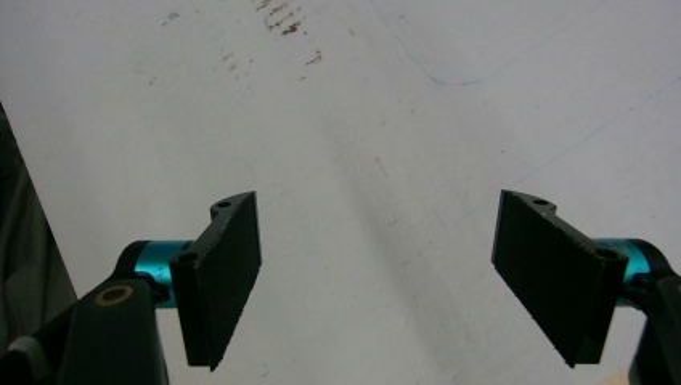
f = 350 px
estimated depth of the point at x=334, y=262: 9.1 inches
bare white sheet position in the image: x=386, y=121
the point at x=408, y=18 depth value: 10.1 inches
